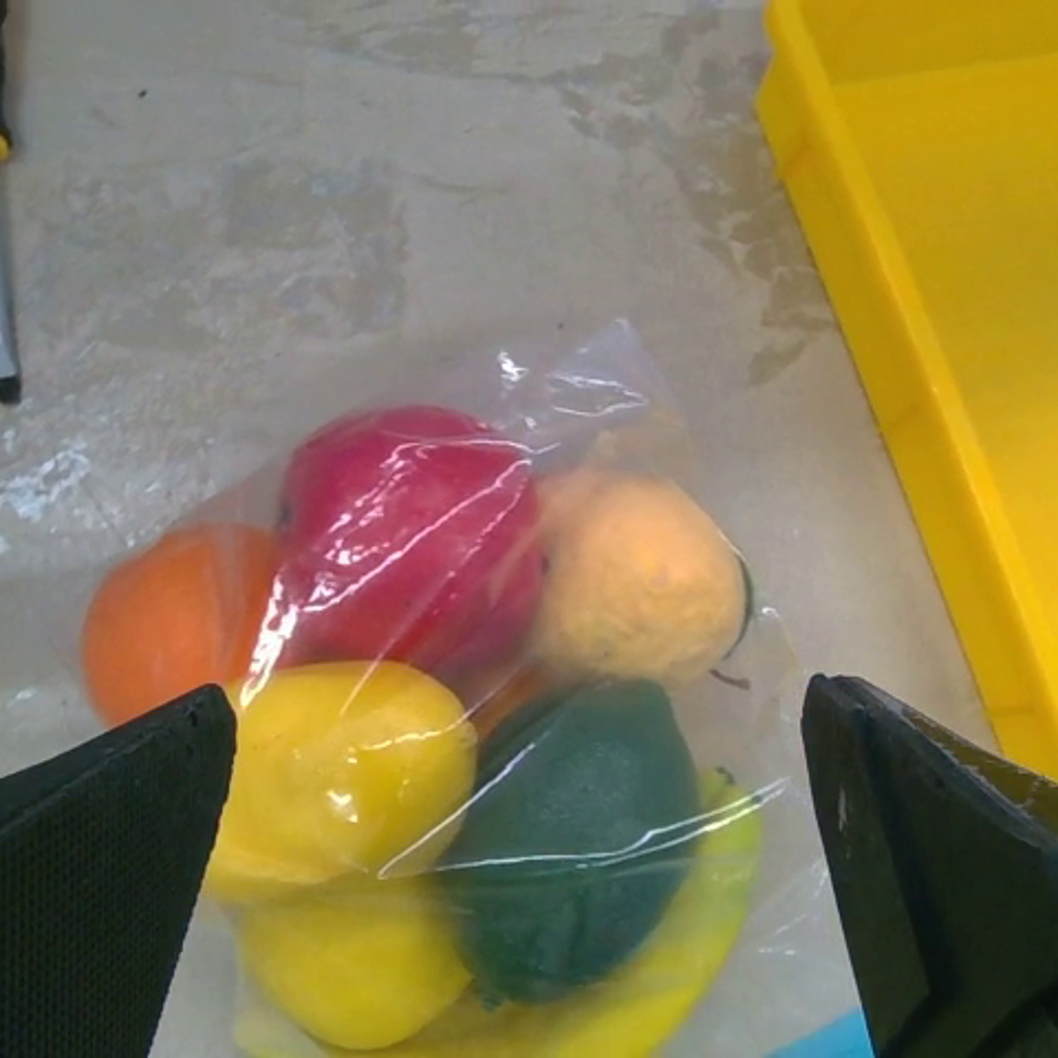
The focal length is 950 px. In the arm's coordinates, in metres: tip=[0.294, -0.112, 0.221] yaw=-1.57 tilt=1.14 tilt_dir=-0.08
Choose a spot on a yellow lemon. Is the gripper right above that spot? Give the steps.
Yellow lemon: at (358, 739)
Going straight down, the gripper lands at: (485, 738)
Error right in the image ≈ -0.030 m
Error up in the image ≈ -0.002 m
Image right, in the arm's axes = (cos(yaw), sin(yaw)) = (cos(-1.57), sin(-1.57)) = (0.001, -1.000)
Image up, in the arm's axes = (-sin(yaw), cos(yaw)) = (1.000, 0.001)
Move = error right × image right + error up × image up = -0.030 × (0.001, -1.000) + (-0.002) × (1.000, 0.001) = (-0.002, 0.030) m
Target = tip + move = (0.294, -0.112) + (-0.002, 0.030) = (0.292, -0.082) m
Length of the move = √((-0.002)² + 0.030²) = 0.030 m
Lined up (within 0.02 m)? 0.030 ≥ 0.02, so no
